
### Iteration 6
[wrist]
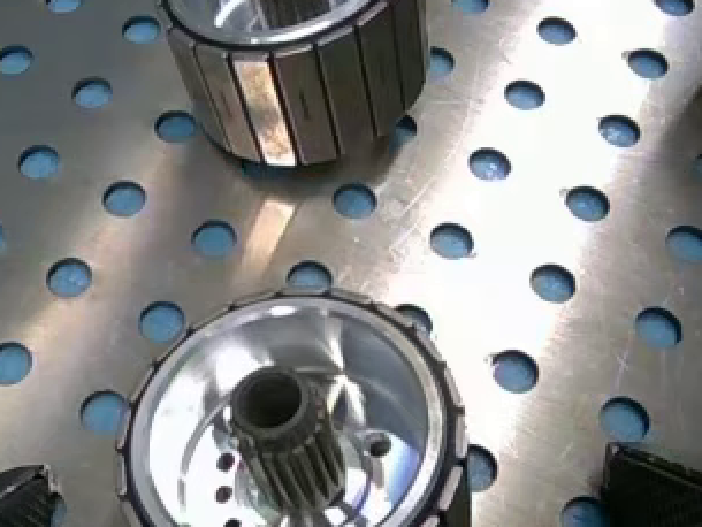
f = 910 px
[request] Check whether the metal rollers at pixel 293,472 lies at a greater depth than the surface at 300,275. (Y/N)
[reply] N
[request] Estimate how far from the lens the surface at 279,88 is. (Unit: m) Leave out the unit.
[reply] 0.121

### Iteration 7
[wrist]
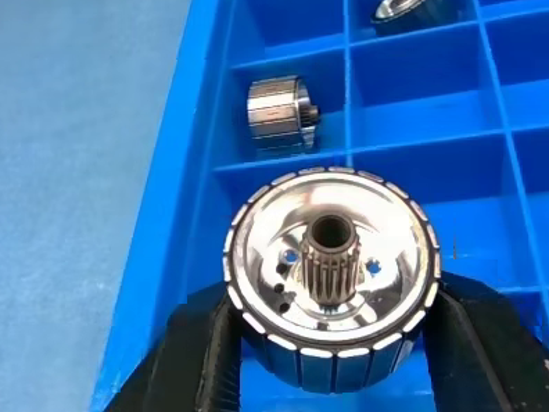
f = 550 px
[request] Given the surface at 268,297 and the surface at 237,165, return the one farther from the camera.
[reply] surface at 237,165
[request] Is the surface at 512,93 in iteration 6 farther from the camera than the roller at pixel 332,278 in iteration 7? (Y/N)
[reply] Y
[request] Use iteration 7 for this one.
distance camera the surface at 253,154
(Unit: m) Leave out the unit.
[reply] 0.232

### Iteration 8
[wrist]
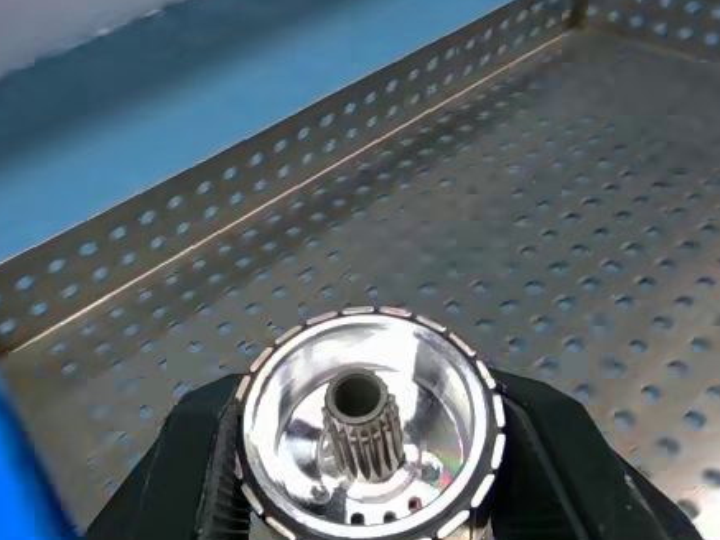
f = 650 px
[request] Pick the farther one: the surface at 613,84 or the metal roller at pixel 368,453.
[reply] surface at 613,84
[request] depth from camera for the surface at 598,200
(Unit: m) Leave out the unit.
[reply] 0.308
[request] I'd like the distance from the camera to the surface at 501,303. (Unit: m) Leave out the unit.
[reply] 0.266
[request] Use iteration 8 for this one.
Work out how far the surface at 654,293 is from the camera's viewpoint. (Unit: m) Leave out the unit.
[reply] 0.262

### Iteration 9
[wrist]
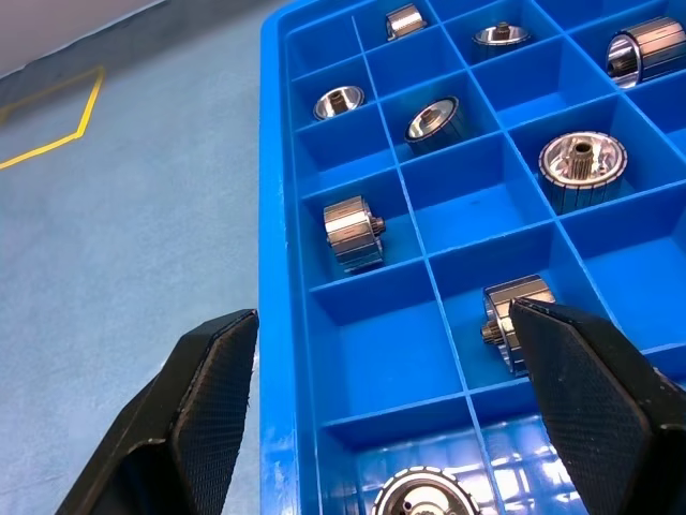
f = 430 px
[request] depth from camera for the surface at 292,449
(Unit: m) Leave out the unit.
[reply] 0.126
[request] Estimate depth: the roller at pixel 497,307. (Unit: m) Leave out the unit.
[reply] 0.152
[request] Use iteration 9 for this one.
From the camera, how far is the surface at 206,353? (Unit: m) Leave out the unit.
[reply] 0.078
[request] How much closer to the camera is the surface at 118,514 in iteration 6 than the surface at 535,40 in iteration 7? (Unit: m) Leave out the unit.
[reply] 0.106
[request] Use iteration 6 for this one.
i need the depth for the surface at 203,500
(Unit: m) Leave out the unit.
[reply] 0.087
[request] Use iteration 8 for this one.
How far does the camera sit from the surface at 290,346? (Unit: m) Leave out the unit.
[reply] 0.097
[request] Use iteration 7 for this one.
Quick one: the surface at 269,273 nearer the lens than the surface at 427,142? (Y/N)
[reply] Y
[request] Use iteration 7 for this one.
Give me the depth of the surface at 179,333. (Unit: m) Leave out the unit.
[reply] 0.082
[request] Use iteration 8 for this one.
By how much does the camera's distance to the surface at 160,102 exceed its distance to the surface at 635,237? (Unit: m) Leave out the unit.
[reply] 0.127
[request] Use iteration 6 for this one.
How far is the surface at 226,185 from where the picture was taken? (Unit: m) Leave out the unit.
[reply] 0.137
